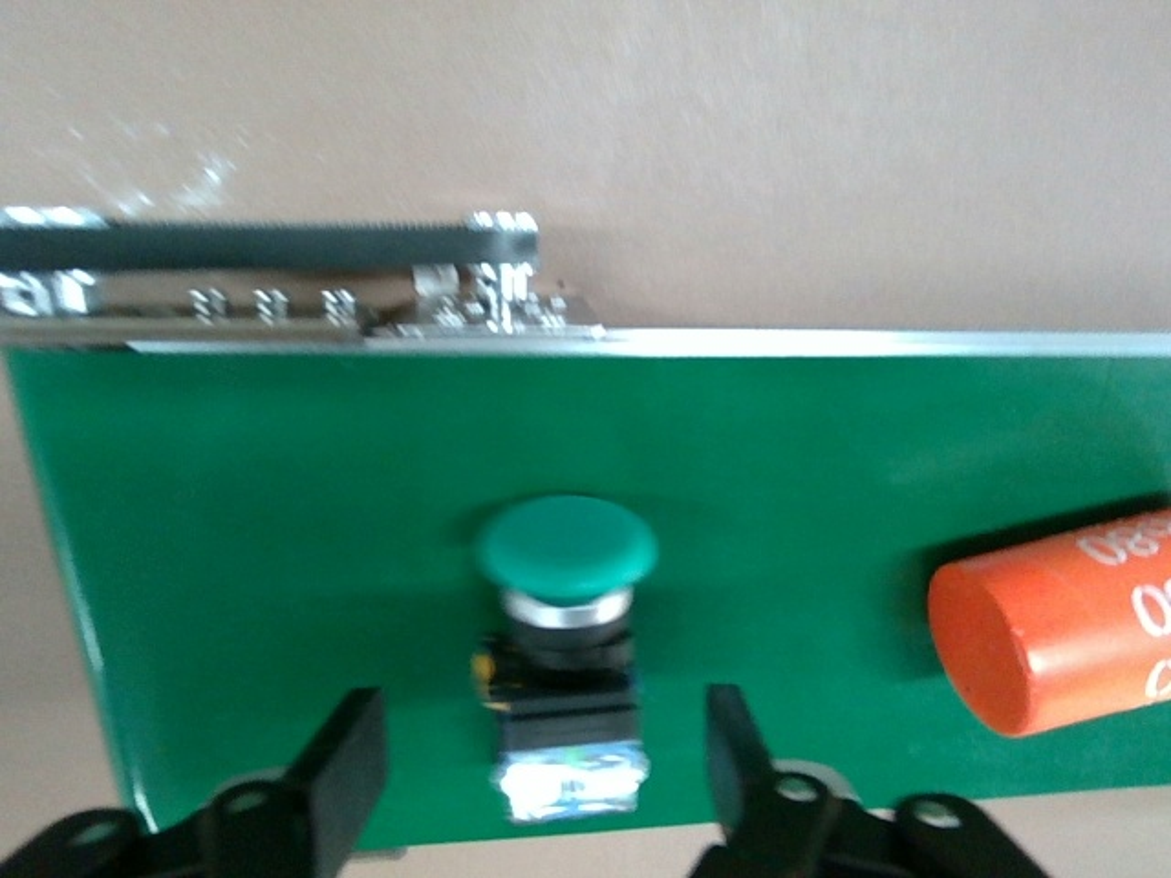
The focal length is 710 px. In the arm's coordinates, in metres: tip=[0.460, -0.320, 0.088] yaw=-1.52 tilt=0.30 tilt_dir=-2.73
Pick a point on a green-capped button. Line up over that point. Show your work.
Green-capped button: pixel (566, 549)
Spot straight below the gripper: (543, 679)
Error right in the image: about 0.007 m
Error up in the image: about 0.033 m
Image right, in the arm's axes = (cos(yaw), sin(yaw)) = (cos(-1.52), sin(-1.52)) = (0.051, -0.999)
Image up, in the arm's axes = (-sin(yaw), cos(yaw)) = (0.999, 0.051)
Move = error right * image right + error up * image up = 0.007 * (0.051, -0.999) + 0.033 * (0.999, 0.051) = (0.033, -0.005) m
Target = tip + move = (0.460, -0.320) + (0.033, -0.005) = (0.493, -0.325) m
Length of the move = sqrt(0.033^2 + (-0.005)^2) = 0.033 m
Lined up to begin with (within 0.02 m)? 0.033 >= 0.02, so no
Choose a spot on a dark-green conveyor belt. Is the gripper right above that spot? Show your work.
Dark-green conveyor belt: pixel (273, 514)
Spot straight below the gripper: (543, 679)
Error right in the image: about -0.063 m
Error up in the image: about 0.041 m
Image right, in the arm's axes = (cos(yaw), sin(yaw)) = (cos(-1.52), sin(-1.52)) = (0.051, -0.999)
Image up, in the arm's axes = (-sin(yaw), cos(yaw)) = (0.999, 0.051)
Move = error right * image right + error up * image up = -0.063 * (0.051, -0.999) + 0.041 * (0.999, 0.051) = (0.038, 0.065) m
Target = tip + move = (0.460, -0.320) + (0.038, 0.065) = (0.498, -0.255) m
Length of the move = sqrt(0.038^2 + 0.065^2) = 0.075 m
Lined up (within 0.02 m)? 0.075 >= 0.02, so no
